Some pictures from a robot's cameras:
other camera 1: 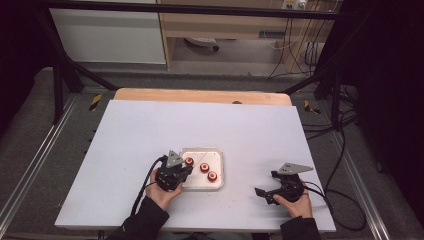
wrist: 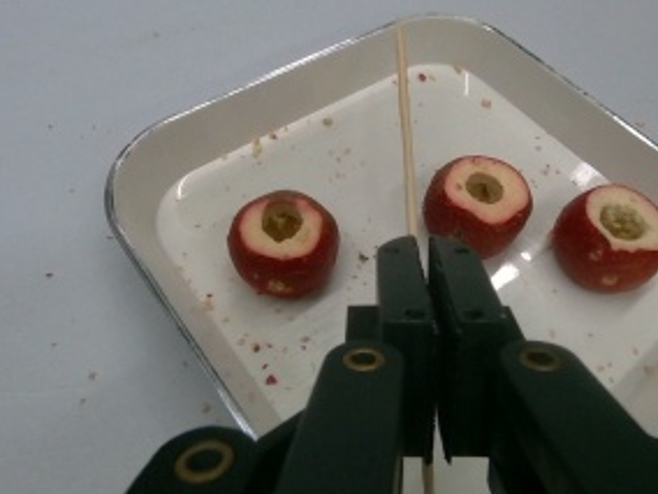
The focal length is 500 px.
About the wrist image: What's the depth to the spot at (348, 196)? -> 161 mm
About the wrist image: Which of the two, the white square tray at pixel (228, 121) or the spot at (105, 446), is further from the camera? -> the white square tray at pixel (228, 121)
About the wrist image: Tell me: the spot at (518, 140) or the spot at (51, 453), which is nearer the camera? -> the spot at (51, 453)
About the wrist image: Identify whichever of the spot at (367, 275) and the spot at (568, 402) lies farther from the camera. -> the spot at (367, 275)
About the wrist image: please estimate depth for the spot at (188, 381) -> 132 mm
